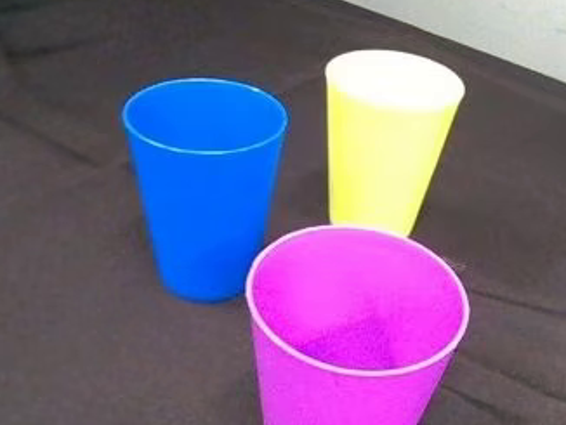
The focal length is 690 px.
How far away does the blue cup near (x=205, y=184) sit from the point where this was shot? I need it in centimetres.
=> 25.8 cm
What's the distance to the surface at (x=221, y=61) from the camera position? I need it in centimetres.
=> 52.2 cm
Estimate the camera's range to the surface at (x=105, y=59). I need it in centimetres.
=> 51.1 cm
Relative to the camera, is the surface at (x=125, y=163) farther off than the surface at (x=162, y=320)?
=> yep
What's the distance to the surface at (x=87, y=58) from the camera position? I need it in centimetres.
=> 50.9 cm
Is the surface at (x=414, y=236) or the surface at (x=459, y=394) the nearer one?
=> the surface at (x=459, y=394)
